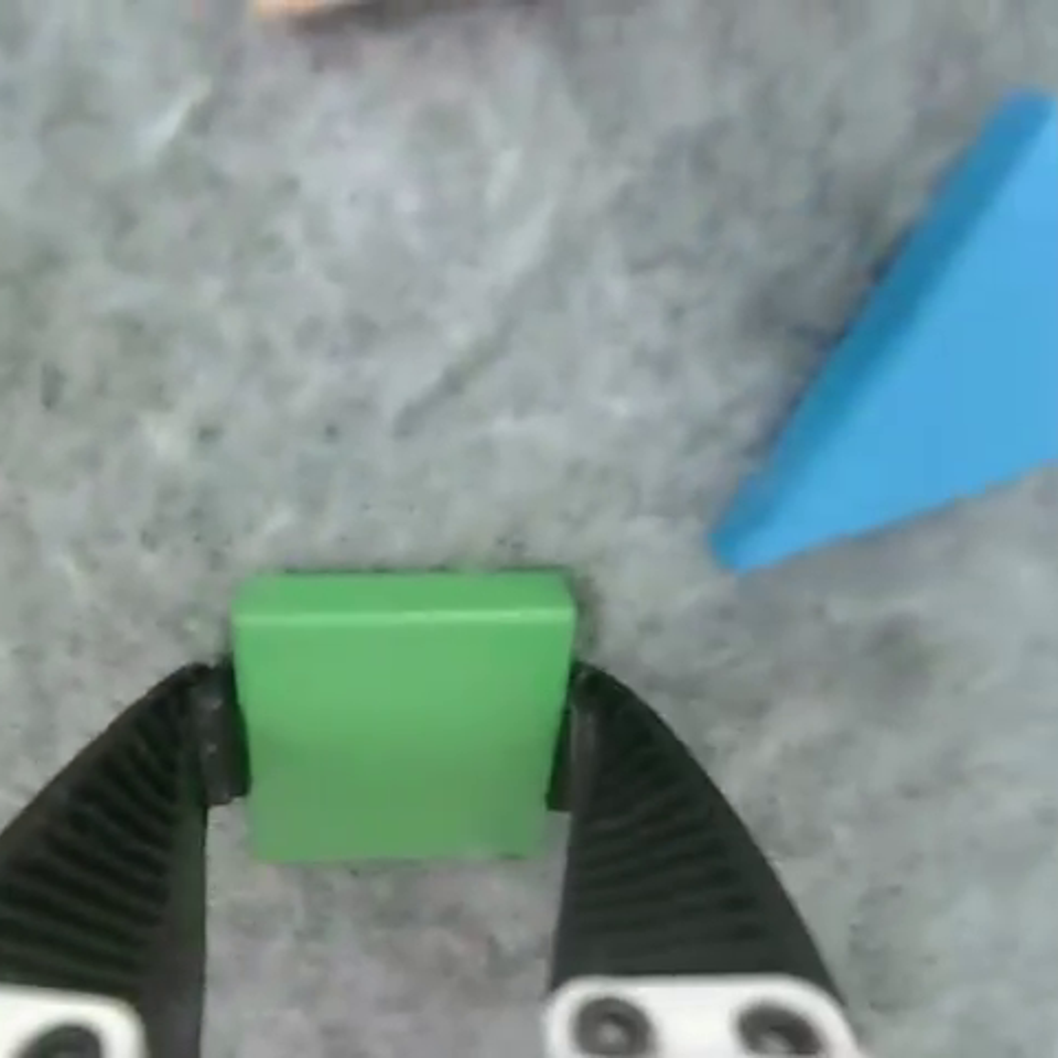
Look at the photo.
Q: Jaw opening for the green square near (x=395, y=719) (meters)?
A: 0.035 meters
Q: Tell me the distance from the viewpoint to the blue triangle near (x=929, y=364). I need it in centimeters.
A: 9.0 centimeters
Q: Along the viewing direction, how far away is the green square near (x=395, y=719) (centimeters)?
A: 10.7 centimeters
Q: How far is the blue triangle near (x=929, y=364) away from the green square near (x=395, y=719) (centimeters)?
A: 6.2 centimeters
